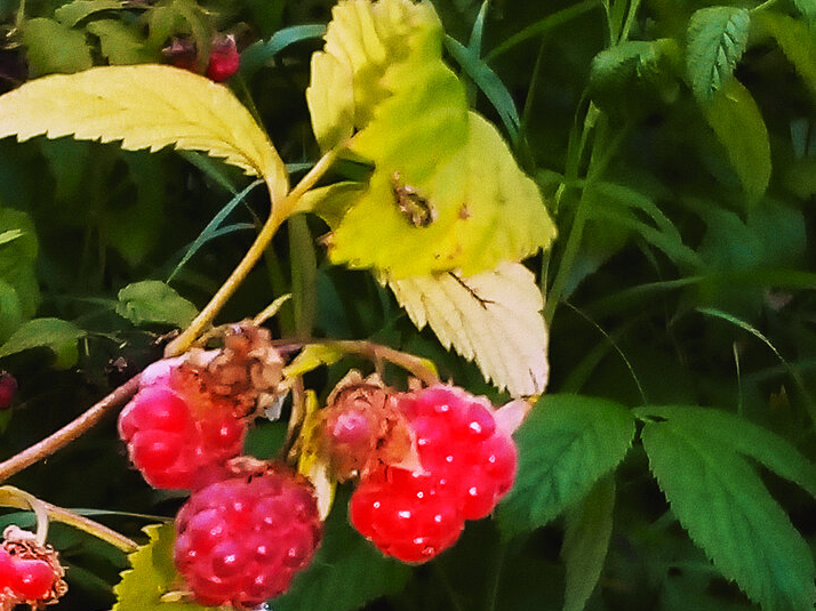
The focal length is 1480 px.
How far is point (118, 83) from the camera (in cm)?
16.8
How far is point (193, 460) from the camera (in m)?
0.17
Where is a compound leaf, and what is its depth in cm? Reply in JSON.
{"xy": [130, 114], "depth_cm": 16.6}
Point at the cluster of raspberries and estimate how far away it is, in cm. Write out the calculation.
Position in the image: (416, 463)
Edges: (320, 420), (498, 499)
Apparent span = √((498 − 320)² + (499 − 420)²) = 195 px
Actual span ≈ 2.3 cm
Distance = focal length × actual span ÷ apparent span = 1480 × 2.3 ÷ 195 = 17.5 cm
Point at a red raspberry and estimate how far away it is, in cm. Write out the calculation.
Position in the image: (246, 536)
Edges: (188, 587), (308, 483)
Apparent span = √((308 − 188)² + (587 − 483)²) = 159 px
Actual span ≈ 1.8 cm
Distance = focal length × actual span ÷ apparent span = 1480 × 1.8 ÷ 159 = 16.8 cm
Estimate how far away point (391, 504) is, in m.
0.17
